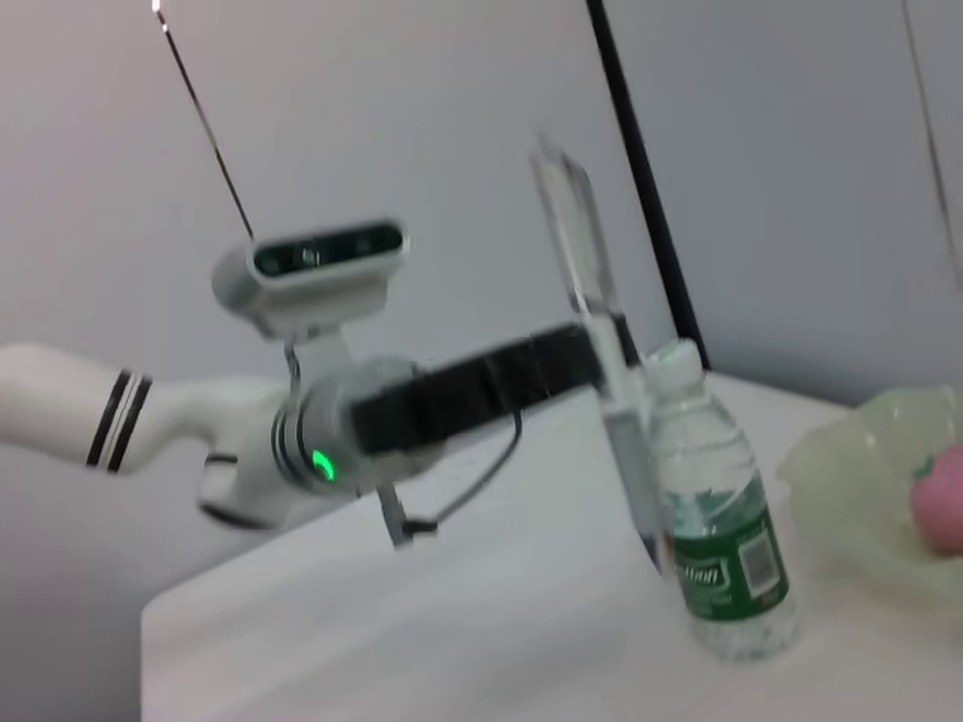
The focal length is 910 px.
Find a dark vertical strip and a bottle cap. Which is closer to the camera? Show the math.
Dark vertical strip: at (680, 307), depth ≈ 102.7 cm
Bottle cap: at (673, 369), depth ≈ 46.9 cm
Depths: 46.9 < 102.7
Closer to the camera: bottle cap
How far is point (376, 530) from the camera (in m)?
0.840
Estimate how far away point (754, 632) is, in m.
0.500
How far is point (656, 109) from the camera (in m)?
0.914
